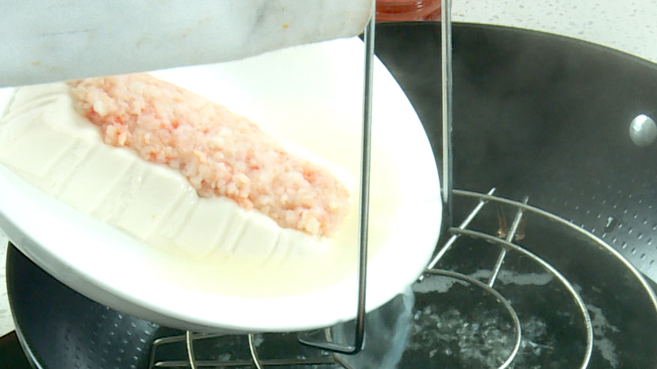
Question: For a two-finger grasp, how wide is the pink minced meat near (213, 150) (centimetres)? No need to be exact. Write numbers in words.
Answer: four centimetres

Question: Estimate the physical length of the pink minced meat near (213, 150) from the picture. Give it in centimetres. No need to be exact. Write numbers in words.
Answer: thirteen centimetres

